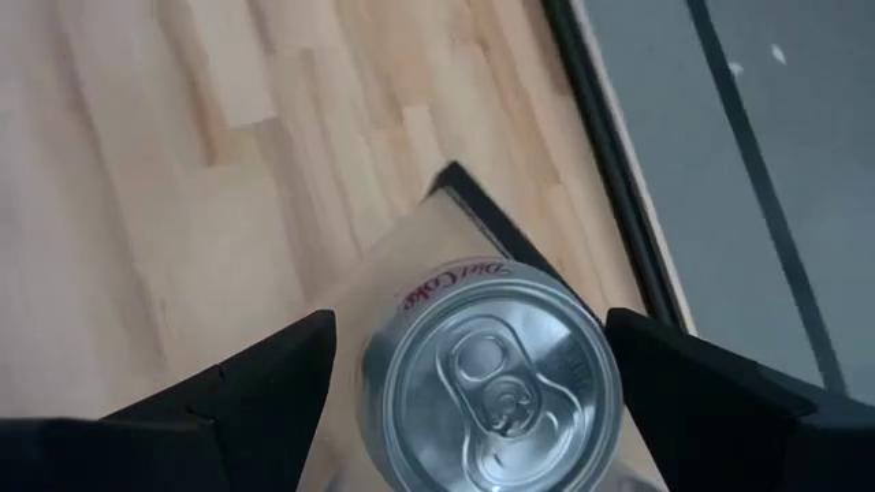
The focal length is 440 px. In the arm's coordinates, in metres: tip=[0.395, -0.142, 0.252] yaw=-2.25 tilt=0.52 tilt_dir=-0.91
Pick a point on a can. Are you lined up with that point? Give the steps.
Can: at (484, 354)
Where the gripper would land: (476, 324)
Error right in the image ~ -0.003 m
Error up in the image ~ -0.005 m
Image right, in the arm's axes = (cos(yaw), sin(yaw)) = (cos(-2.25), sin(-2.25)) = (-0.628, -0.778)
Image up, in the arm's axes = (-sin(yaw), cos(yaw)) = (0.778, -0.628)
Move = error right * image right + error up * image up = -0.003 * (-0.628, -0.778) + (-0.005) * (0.778, -0.628) = (-0.002, 0.005) m
New position = tip + move = (0.395, -0.142) + (-0.002, 0.005) = (0.393, -0.137) m
Length of the move = sqrt((-0.002)**2 + 0.005**2) = 0.005 m
Lined up (within 0.02 m)? 0.005 < 0.02, so yes
